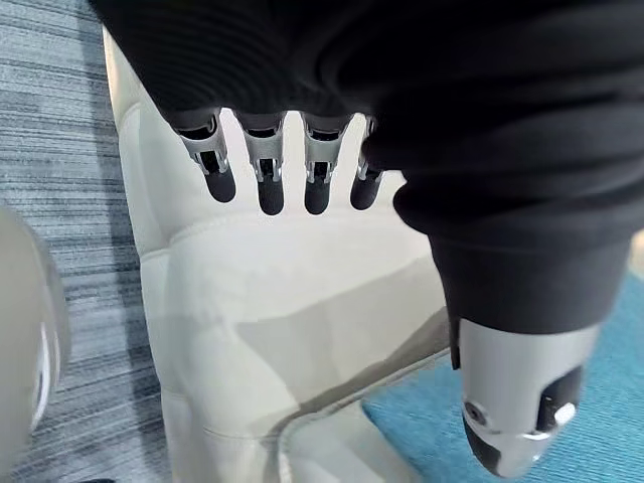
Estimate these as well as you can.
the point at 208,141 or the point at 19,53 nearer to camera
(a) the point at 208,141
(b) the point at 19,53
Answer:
a
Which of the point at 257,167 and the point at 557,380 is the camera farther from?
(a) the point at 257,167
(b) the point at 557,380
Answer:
a
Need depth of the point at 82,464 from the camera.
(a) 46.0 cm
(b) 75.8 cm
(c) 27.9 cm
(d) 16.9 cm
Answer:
a
